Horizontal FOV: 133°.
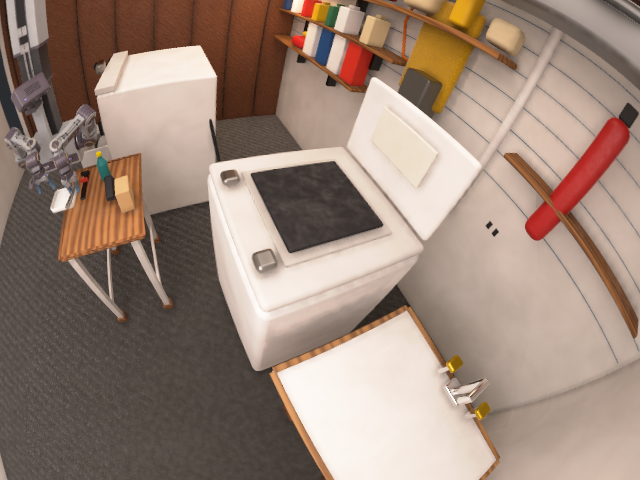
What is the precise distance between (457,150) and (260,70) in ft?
10.159

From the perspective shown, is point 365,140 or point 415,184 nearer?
point 415,184

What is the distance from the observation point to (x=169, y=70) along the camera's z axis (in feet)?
5.004

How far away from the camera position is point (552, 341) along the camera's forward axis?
115.0 cm

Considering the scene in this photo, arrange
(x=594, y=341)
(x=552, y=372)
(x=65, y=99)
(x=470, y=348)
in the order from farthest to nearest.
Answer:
(x=65, y=99) → (x=470, y=348) → (x=552, y=372) → (x=594, y=341)

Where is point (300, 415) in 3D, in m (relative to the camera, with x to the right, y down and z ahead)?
(-0.070, 0.633, 0.859)

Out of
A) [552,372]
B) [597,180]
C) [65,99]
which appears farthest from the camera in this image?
[65,99]

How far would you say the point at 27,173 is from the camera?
203.5cm

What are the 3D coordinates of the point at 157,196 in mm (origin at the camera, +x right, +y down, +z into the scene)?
(-1401, -375, 2084)

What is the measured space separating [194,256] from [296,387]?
1538 millimetres

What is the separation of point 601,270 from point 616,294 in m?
0.142

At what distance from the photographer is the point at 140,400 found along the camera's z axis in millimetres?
1320

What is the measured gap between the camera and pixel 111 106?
1299 mm

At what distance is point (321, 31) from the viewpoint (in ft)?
6.716

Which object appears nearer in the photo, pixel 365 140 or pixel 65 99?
pixel 365 140

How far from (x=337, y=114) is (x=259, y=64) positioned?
142.0cm

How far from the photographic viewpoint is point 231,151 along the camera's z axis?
2981 millimetres

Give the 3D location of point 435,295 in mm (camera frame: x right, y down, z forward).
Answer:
(894, 430, 1987)

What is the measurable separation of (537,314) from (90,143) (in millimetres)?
2676

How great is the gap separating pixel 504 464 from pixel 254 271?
1.590 m

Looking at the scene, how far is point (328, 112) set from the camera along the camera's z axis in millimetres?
2611

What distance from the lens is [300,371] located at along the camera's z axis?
964 millimetres

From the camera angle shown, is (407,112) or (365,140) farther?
(365,140)
